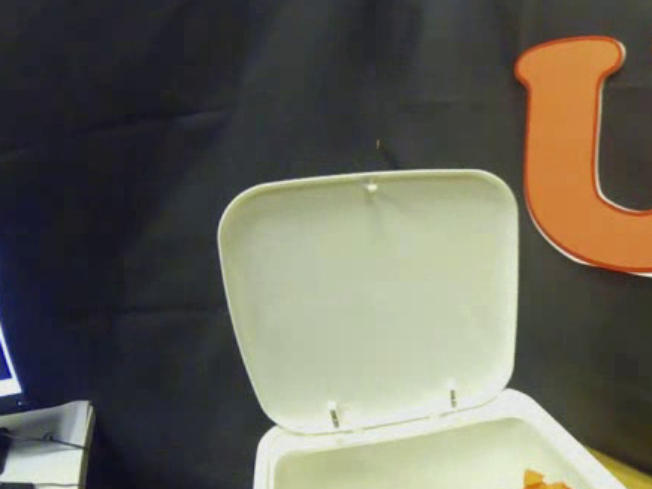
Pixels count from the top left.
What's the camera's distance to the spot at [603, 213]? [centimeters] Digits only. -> 41.7
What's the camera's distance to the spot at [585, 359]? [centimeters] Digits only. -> 45.8
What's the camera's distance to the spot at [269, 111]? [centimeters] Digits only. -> 82.5
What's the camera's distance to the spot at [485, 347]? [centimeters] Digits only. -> 32.4
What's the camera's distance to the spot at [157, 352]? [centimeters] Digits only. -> 101.7
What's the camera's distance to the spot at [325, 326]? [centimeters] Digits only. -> 30.6
